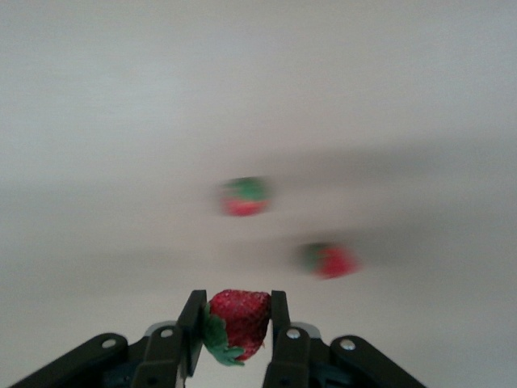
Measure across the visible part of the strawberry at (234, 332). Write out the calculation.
True size ≈ 3.1 cm
Edges: (232, 364), (238, 290)
Size in the image = √((238 - 232)² + (364 - 290)²) = 74 px
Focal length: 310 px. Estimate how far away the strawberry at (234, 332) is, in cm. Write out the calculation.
Depth = focal length × true size / size in the image = 310 × 3.1 / 74 = 13.0 cm
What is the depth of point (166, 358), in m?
0.103
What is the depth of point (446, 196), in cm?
27.5
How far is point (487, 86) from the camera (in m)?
0.252
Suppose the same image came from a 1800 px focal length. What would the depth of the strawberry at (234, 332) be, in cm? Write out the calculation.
Depth = focal length × true size / size in the image = 1800 × 3.1 / 74 = 75.4 cm
